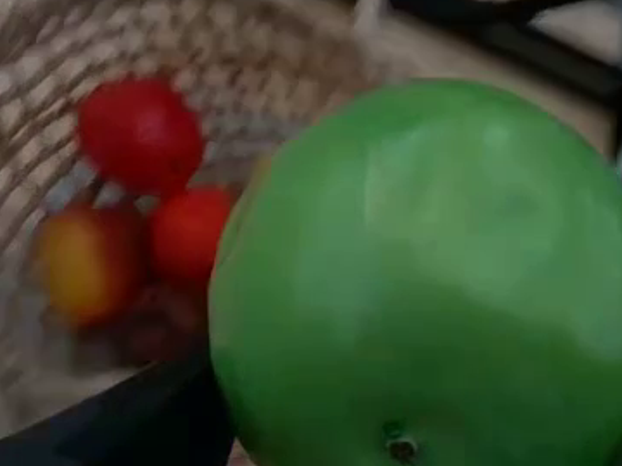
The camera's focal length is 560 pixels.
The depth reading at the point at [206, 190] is 42 cm.
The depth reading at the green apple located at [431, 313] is 7 cm.
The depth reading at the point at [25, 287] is 40 cm.
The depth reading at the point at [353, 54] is 35 cm.
